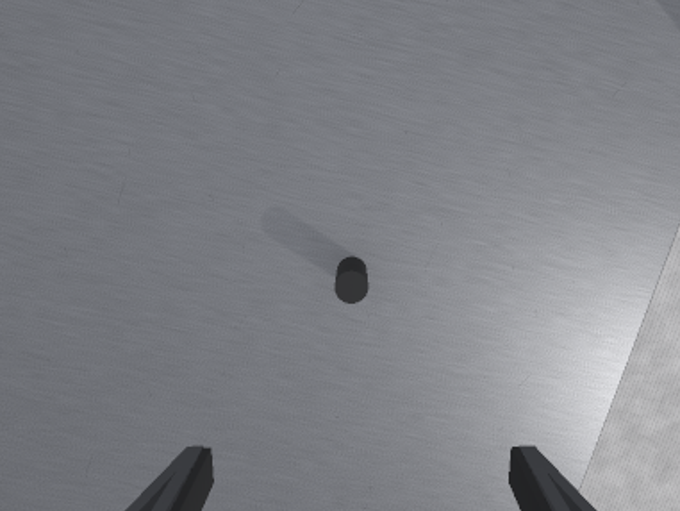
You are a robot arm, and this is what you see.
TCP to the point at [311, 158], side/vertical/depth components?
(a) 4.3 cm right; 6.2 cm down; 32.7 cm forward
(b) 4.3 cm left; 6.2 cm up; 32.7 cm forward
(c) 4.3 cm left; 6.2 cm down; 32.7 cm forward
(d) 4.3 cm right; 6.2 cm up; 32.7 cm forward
b
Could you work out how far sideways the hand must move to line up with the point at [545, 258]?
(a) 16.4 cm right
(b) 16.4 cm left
a
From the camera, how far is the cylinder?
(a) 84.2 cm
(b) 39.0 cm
b
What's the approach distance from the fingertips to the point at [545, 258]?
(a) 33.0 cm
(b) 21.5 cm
a
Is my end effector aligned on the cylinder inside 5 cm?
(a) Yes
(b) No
a
